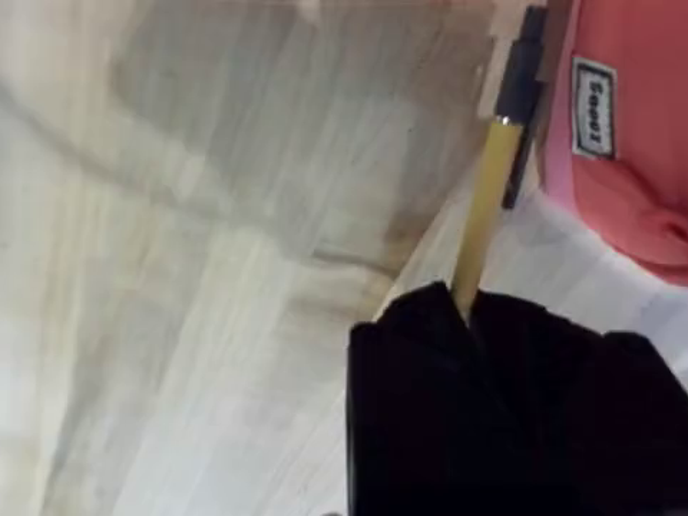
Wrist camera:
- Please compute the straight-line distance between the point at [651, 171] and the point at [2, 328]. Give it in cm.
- 29.7 centimetres
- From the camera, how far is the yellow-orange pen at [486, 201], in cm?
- 18.7 centimetres
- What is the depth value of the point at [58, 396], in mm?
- 296 millimetres
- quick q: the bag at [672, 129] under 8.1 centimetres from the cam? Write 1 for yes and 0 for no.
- 0
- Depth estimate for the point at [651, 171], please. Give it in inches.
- 6.7 inches
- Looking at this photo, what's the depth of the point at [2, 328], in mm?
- 265 millimetres
